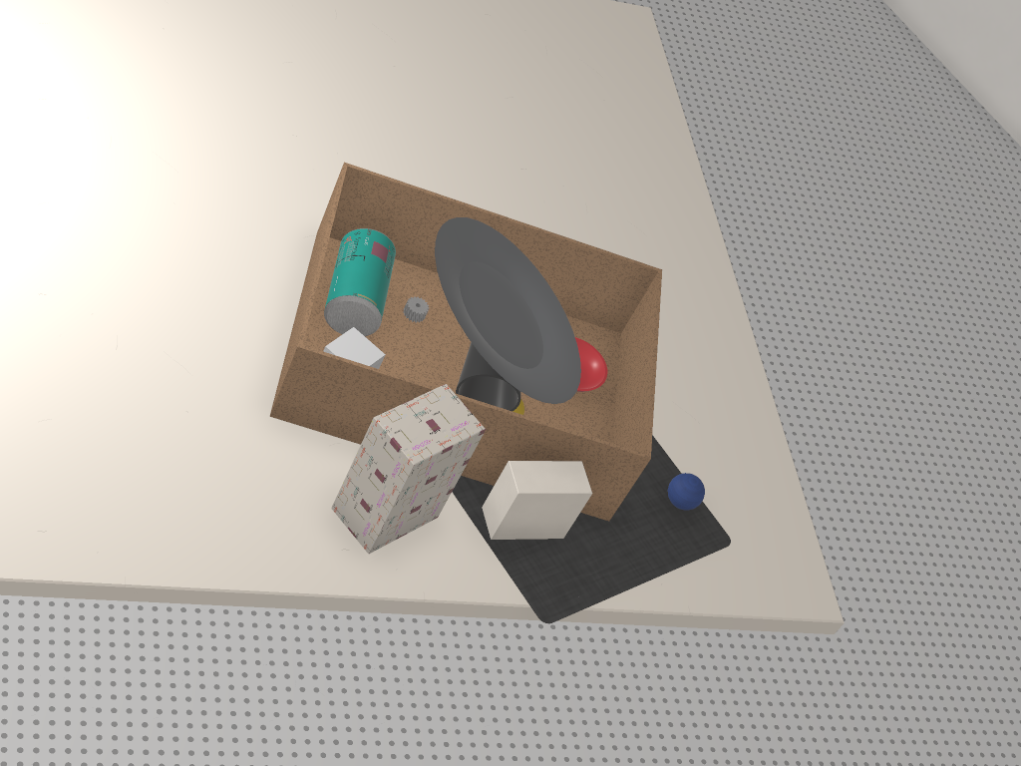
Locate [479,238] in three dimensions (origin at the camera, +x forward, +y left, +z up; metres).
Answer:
(2.049, 0.036, 0.165)

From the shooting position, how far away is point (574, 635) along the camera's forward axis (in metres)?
2.814

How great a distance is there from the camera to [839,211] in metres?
3.752

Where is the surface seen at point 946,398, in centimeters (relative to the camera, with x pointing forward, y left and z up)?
(349.0, -85.2, -3.0)

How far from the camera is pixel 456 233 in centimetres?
200.9

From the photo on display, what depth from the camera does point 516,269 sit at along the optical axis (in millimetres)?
2086

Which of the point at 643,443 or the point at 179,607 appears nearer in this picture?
the point at 643,443

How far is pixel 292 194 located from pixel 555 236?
33.1 centimetres

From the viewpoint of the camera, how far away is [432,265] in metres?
2.169

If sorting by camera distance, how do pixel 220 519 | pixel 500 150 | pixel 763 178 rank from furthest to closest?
pixel 763 178 > pixel 500 150 > pixel 220 519

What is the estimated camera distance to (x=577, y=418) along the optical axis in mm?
2104

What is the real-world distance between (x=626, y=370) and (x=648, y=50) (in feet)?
2.252

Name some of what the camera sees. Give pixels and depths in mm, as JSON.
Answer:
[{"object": "box", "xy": [407, 467], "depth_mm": 1775}, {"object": "ball", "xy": [686, 491], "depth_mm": 2042}]

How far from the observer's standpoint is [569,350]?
81.77 inches

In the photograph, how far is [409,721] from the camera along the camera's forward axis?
261.1cm

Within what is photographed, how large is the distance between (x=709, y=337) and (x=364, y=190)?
49.3cm

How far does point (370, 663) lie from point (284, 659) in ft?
0.428

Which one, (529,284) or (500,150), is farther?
(500,150)
